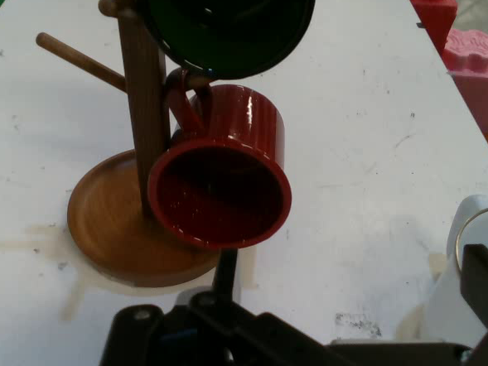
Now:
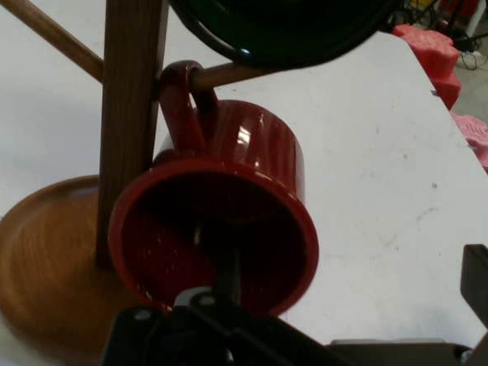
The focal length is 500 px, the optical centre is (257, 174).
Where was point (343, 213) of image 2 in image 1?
[332, 151]
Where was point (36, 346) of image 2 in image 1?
[113, 275]
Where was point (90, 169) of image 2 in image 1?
[127, 144]
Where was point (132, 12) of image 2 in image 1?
[138, 48]
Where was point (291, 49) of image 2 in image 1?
[243, 64]
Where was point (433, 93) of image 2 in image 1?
[419, 25]
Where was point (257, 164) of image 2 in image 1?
[241, 137]
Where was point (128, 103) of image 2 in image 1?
[146, 105]
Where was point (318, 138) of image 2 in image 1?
[311, 88]
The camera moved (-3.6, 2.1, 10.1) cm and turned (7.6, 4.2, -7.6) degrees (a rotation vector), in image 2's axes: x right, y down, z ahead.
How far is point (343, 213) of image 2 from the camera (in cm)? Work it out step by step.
Same point in image 1: (332, 151)
Lens distortion: small
Corrected for the turn = (332, 151) rotated by (-7.6, -4.2, 7.6) degrees = (293, 225)
Parallax in x = 293 - 343 = -50 px
Pixels from centre = 293 - 257 = 36 px
Depth = (focal length · move right - pixels from centre · move ahead) / parallax = (500 · (-3.6) - 36 · 10.1) / (-50) = (-1800 - 363.6) / (-50) = -2163.6 / (-50) = 43.3 cm
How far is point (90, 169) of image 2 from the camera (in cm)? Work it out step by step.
Same point in image 1: (127, 144)
Lens distortion: small
Corrected for the turn = (127, 144) rotated by (-7.6, -4.2, 7.6) degrees = (88, 191)
Parallax in y = 191 - 169 = 22 px
Pixels from centre = 191 - 174 = 17 px
Depth = (focal length · move down - pixels from centre · move ahead) / parallax = (500 · 2.1 - 17 · 10.1) / 22 = (1050 - 171.7) / 22 = 878.3 / 22 = 39.9 cm
